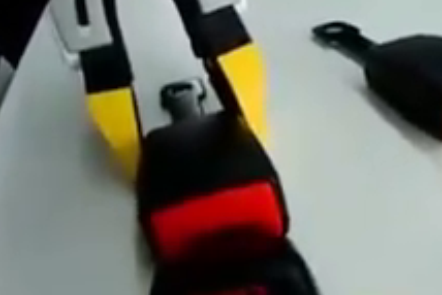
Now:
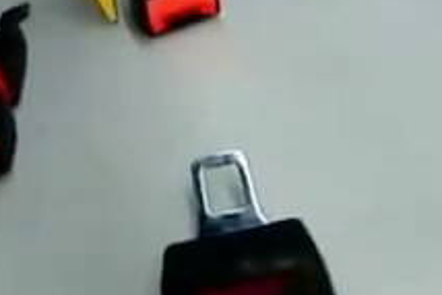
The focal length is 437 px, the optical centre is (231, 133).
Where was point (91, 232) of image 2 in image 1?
out of view
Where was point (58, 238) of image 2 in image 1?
out of view
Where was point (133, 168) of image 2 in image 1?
out of view
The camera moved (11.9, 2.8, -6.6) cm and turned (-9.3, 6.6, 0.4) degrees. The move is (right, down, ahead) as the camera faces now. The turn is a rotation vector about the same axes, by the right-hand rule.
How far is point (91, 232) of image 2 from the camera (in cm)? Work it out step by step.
Match in image 1: out of view, so can't triangulate
Depth by eye ≈ 16.4 cm
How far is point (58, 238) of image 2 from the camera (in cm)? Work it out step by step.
Match in image 1: out of view, so can't triangulate
Depth by eye ≈ 16.3 cm
